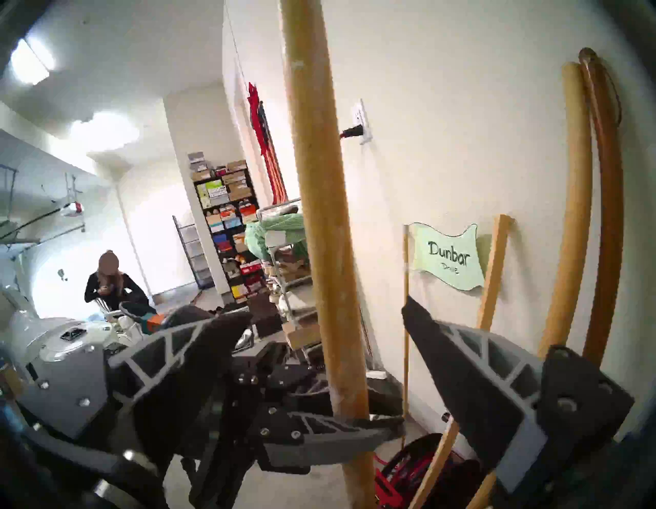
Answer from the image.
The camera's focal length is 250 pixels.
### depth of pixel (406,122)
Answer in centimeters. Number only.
58.3

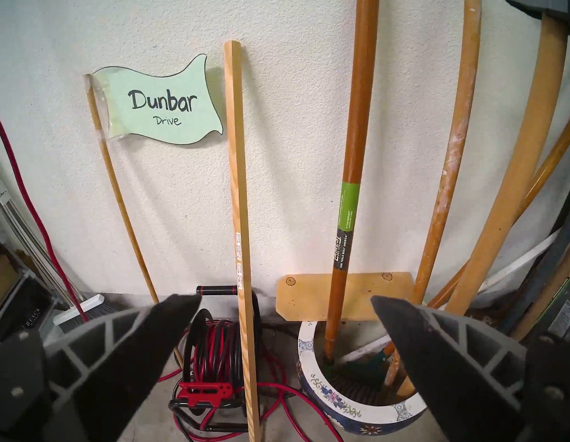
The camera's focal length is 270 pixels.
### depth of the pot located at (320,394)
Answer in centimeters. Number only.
54.5

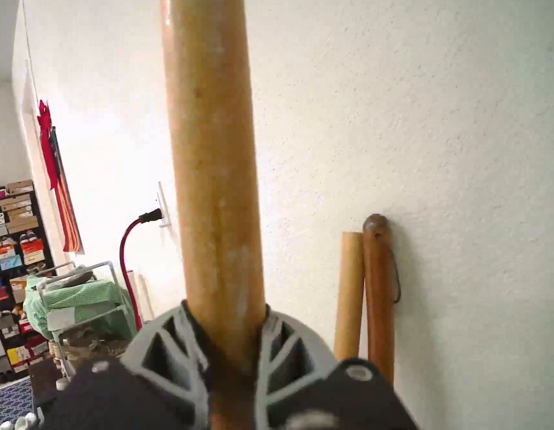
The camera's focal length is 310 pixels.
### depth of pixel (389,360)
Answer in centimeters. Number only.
37.1

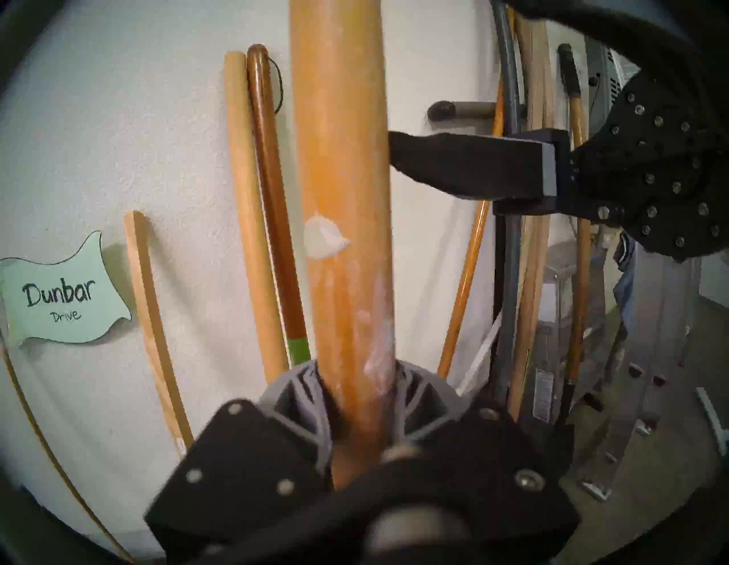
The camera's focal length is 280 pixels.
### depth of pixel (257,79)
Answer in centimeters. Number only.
33.8

